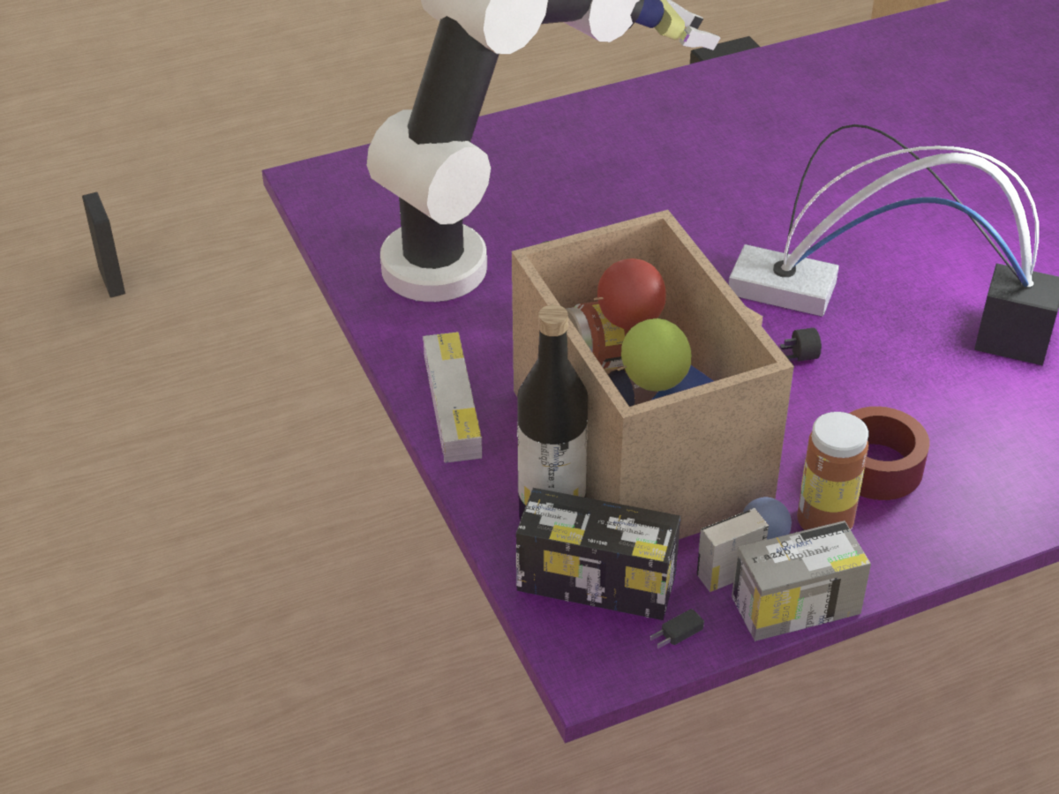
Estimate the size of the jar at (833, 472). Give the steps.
Real span ≈ 13.1 cm
Opposite edges: (825, 525), (842, 413)
Span in the image = √((842 − 825)² + (525 − 413)²) = 113 px
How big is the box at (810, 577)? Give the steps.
Real span ≈ 15.3 cm
Opposite edges: (733, 597), (870, 562)
Span in the image = √((870 − 733)² + (597 − 562)²) = 141 px
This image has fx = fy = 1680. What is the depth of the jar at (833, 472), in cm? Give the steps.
Distance from the camera = focal length × real span ÷ span in the image = 1680 × 13.1 ÷ 113 = 194.8 cm
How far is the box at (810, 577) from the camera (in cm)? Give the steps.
Distance from the camera = focal length × real span ÷ span in the image = 1680 × 15.3 ÷ 141 = 182.3 cm
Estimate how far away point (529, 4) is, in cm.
203.3
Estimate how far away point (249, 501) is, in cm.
321.6
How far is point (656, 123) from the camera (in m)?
2.507
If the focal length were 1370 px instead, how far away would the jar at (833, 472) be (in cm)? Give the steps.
Distance from the camera = focal length × real span ÷ span in the image = 1370 × 13.1 ÷ 113 = 158.8 cm
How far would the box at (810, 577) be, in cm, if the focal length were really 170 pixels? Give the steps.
Distance from the camera = focal length × real span ÷ span in the image = 170 × 15.3 ÷ 141 = 18.4 cm
